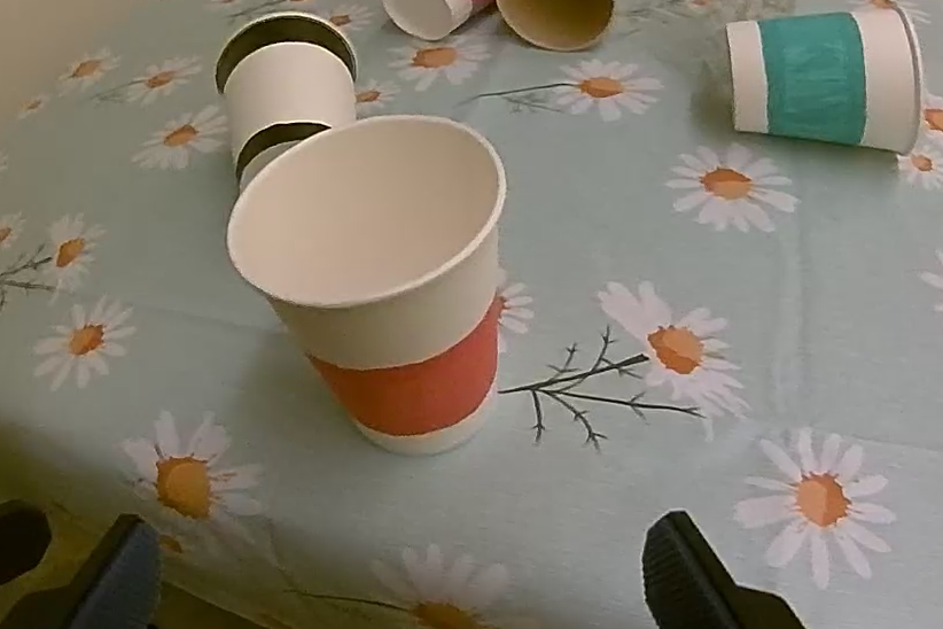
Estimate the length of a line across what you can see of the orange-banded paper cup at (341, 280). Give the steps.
True span ≈ 6.5 cm
Opposite edges: (242, 276), (496, 287)
Apparent span = √((496 − 242)² + (287 − 276)²) = 254 px
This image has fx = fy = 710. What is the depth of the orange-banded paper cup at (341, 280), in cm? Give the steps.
Depth = focal length × true span / apparent span = 710 × 6.5 / 254 = 18.2 cm
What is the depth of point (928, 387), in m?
0.203
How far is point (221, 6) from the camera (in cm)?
53.4
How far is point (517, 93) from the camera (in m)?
0.360
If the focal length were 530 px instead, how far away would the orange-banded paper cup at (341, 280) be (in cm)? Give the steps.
Depth = focal length × true span / apparent span = 530 × 6.5 / 254 = 13.6 cm
